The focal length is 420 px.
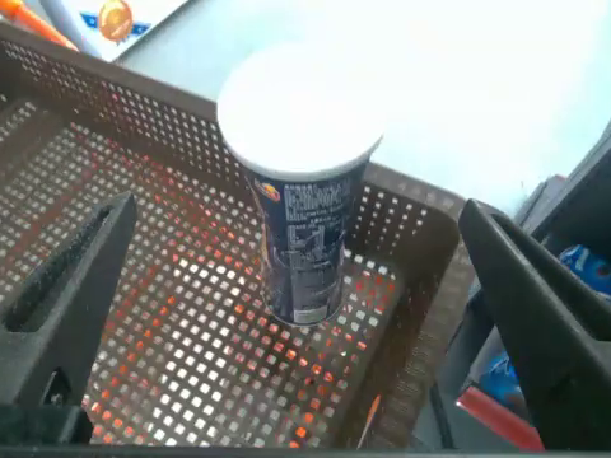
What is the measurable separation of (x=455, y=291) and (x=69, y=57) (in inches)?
16.01

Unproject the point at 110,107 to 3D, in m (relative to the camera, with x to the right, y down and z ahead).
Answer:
(-0.199, -0.124, 0.409)

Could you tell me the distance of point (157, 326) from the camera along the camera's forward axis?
0.358m

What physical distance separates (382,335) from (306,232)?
6.18 inches

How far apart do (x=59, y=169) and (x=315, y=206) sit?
356mm

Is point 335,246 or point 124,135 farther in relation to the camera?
point 124,135

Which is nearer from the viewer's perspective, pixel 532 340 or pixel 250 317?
pixel 532 340

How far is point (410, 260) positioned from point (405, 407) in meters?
0.135

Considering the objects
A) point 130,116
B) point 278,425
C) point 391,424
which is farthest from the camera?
point 130,116

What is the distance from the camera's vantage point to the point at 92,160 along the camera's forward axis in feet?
1.445

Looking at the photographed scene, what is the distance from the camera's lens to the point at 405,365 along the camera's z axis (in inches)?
10.38

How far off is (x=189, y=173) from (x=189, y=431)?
0.799 ft

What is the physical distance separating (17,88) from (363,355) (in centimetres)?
48.7

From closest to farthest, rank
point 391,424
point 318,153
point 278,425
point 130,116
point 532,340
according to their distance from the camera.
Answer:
point 532,340 → point 318,153 → point 391,424 → point 278,425 → point 130,116

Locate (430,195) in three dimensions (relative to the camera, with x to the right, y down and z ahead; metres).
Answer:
(0.090, -0.024, 0.314)

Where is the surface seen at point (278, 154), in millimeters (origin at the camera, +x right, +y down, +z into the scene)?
(-13, -35, 198)

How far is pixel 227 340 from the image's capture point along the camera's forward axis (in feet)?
1.160

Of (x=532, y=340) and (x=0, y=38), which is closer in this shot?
(x=532, y=340)

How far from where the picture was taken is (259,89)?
218 mm

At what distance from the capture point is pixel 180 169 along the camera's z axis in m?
0.427

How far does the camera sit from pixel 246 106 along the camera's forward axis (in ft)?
0.702

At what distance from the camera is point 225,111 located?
21.4 centimetres

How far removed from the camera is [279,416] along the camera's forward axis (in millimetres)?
324
